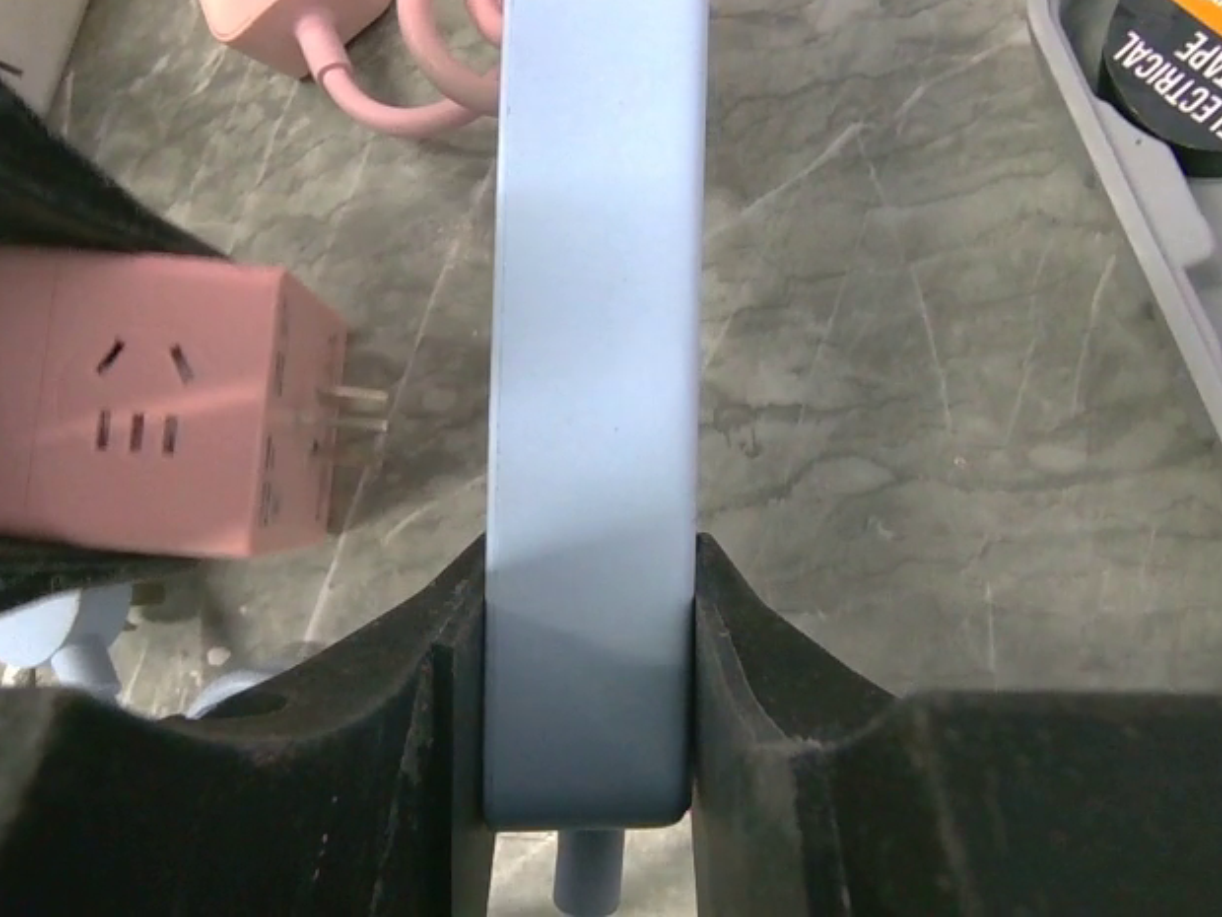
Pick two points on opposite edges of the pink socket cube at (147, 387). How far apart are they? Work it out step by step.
Real span ≈ 5.9 cm
Endpoints: (132, 551), (160, 256)
Span in pixels = √((160 − 132)² + (551 − 256)²) = 296 px
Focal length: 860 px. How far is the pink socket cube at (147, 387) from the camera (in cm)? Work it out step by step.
Depth = focal length × real span / span in pixels = 860 × 5.9 / 296 = 17.1 cm
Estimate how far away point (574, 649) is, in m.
0.108
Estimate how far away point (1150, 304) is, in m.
0.162
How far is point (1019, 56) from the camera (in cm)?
17.5
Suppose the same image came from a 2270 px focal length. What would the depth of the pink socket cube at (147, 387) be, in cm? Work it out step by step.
Depth = focal length × real span / span in pixels = 2270 × 5.9 / 296 = 45.2 cm
